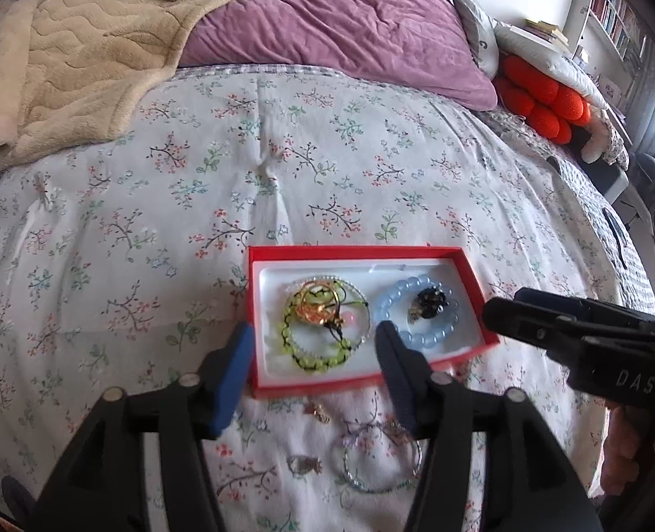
the red box at (355, 252) vs the spot at pixel (207, 75) farther: The spot at pixel (207, 75).
the small gold earring at (318, 411) depth from viewpoint: 7.0 in.
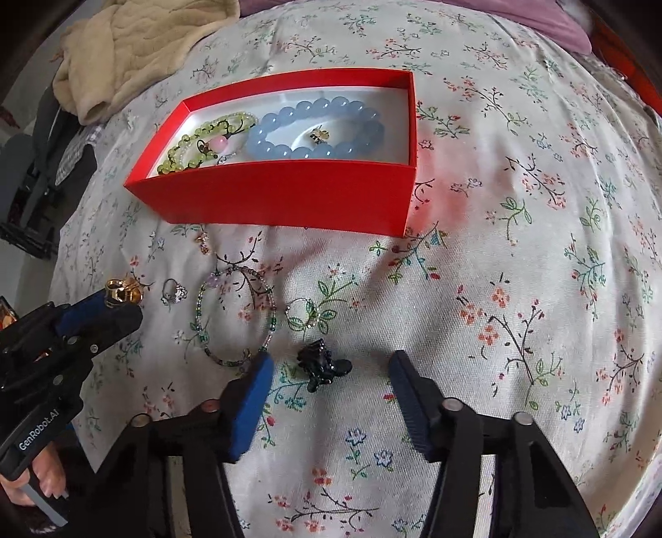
the spot at pixel (225, 292) vs the small black hair clip at (323, 364) farther: The spot at pixel (225, 292).
the red box at (289, 198) depth from viewpoint: 4.8 in.
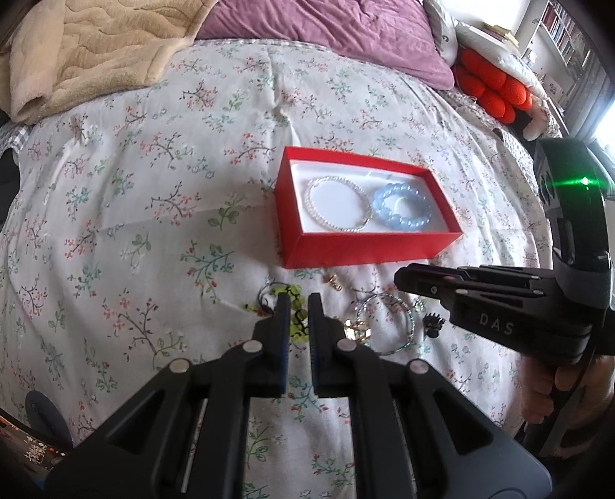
the spot at pixel (121, 339) vs the spot at pixel (384, 363) farther: The spot at pixel (121, 339).
the spot at pixel (394, 97) depth from viewpoint: 14.8 in.
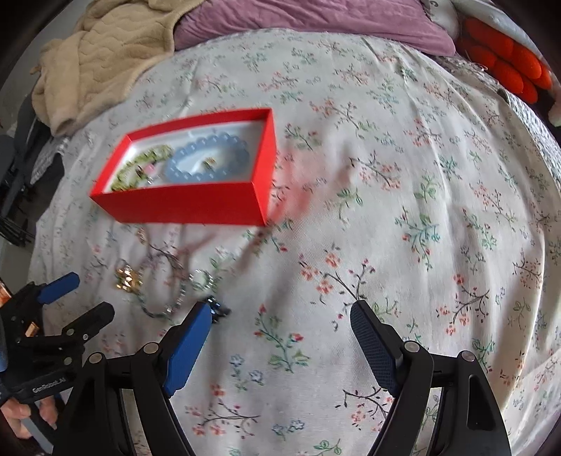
the open red box at (189, 203) depth from viewpoint: 6.2 in.
